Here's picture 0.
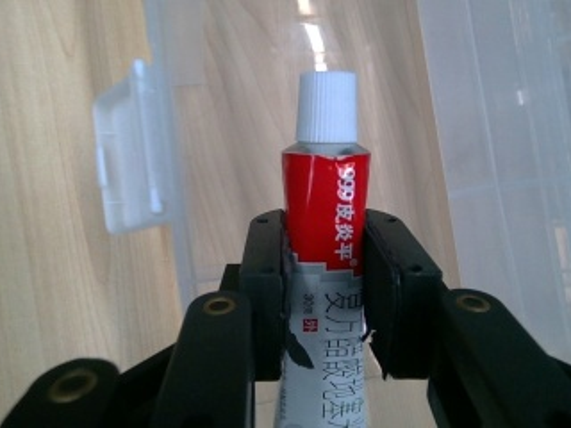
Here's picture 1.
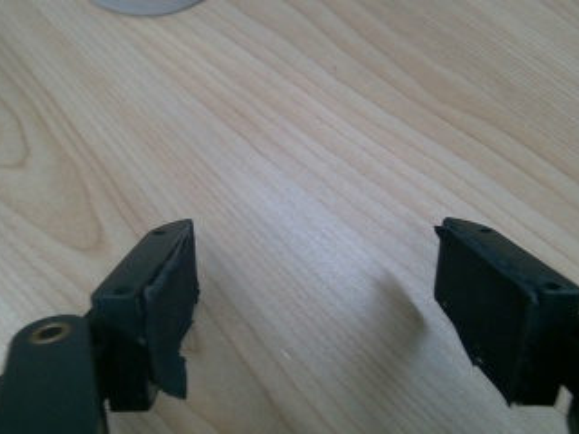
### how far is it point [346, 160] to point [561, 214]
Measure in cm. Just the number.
7.5

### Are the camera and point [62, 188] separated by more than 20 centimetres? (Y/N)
N

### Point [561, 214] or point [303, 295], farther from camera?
point [561, 214]

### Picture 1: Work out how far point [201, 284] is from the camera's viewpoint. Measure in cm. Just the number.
10.7

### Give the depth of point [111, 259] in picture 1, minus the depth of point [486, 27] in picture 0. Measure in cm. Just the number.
-19.8

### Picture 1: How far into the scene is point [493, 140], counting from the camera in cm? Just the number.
14.3

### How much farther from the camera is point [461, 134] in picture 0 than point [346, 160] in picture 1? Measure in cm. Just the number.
16.1

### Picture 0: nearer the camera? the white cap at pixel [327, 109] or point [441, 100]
white cap at pixel [327, 109]

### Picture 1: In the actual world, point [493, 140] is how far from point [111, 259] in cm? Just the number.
13.4

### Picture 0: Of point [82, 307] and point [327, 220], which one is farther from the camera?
point [82, 307]

